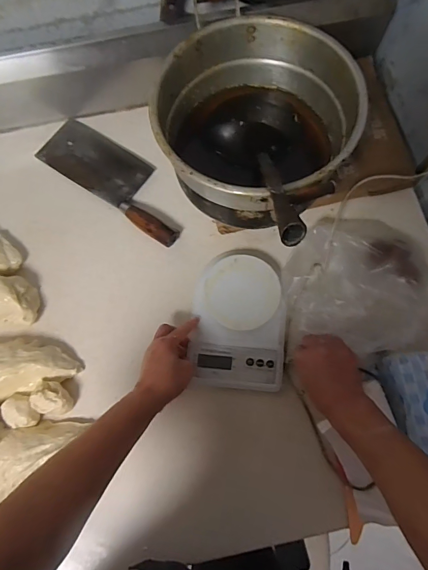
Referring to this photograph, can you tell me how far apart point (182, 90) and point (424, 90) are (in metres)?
0.400

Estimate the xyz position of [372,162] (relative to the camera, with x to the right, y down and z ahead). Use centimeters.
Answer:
(26.4, -20.4, 64.8)

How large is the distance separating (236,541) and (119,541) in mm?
161

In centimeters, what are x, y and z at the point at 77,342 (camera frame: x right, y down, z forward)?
(-21.7, 9.1, 61.5)

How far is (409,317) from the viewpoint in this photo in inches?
20.89

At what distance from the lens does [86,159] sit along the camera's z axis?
667mm

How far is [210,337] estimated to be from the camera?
58.6cm

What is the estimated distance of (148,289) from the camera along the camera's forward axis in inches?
24.87

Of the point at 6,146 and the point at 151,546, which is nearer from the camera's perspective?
the point at 151,546

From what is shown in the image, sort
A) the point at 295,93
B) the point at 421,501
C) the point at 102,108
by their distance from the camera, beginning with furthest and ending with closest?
the point at 102,108, the point at 295,93, the point at 421,501

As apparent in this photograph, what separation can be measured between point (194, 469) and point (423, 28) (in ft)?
2.482

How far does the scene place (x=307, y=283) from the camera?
0.612 meters

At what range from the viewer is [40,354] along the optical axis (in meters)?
0.562

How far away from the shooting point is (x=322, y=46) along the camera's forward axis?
1.778ft

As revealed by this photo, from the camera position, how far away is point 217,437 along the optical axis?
568 millimetres

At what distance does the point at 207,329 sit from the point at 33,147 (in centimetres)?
44.6

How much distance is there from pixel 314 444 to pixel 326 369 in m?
0.148

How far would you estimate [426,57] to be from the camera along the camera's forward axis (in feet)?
2.014

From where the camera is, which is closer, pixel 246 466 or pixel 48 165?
pixel 246 466

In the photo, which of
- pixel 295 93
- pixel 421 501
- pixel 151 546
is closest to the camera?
pixel 421 501

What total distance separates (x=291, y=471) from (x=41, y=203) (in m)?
0.583

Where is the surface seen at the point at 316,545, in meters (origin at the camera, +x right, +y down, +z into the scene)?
(0.273, 0.691, 1.029)

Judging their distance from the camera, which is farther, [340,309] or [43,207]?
[43,207]
